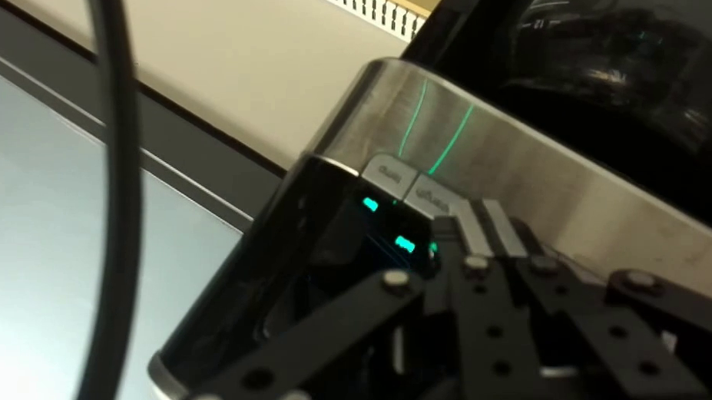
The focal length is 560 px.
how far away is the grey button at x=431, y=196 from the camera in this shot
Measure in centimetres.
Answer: About 17.9 centimetres.
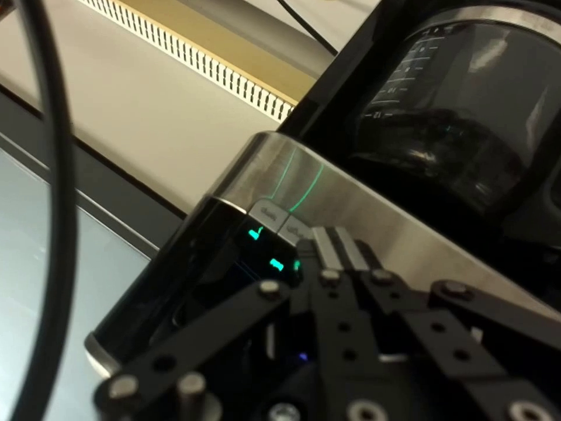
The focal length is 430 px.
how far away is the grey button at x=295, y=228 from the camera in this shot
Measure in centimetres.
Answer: About 19.4 centimetres.
